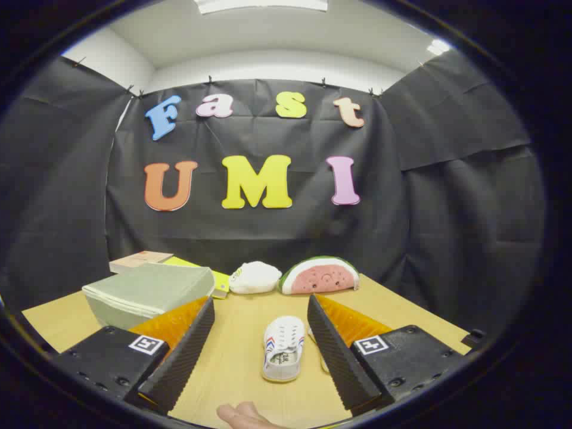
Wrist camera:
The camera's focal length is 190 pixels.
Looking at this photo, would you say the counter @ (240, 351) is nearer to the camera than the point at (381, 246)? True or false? True
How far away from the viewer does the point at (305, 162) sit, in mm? 970mm or so.
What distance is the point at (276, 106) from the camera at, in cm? Looks like 95.1cm.
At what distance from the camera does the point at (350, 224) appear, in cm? Estimated at 99.0cm.
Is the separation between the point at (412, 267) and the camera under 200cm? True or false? True
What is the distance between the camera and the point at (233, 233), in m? Somewhere near 0.905m.
